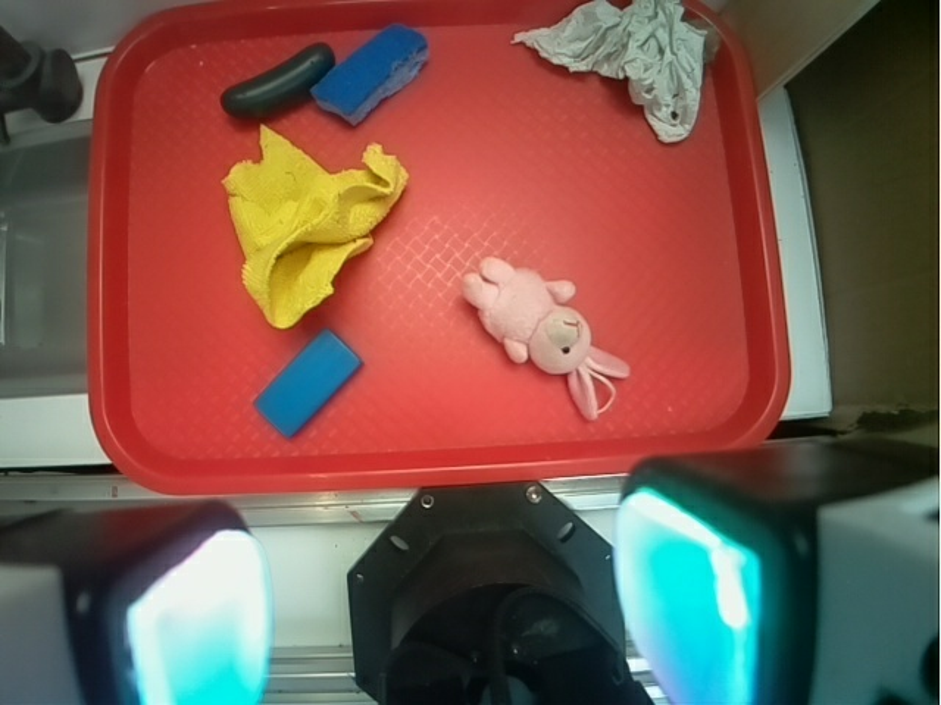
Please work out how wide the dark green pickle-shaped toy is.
about 0.024 meters
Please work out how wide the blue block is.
about 0.031 meters
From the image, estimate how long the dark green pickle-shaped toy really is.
about 0.073 meters
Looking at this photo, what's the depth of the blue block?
about 0.285 meters
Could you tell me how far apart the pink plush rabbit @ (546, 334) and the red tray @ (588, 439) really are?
about 0.072 meters
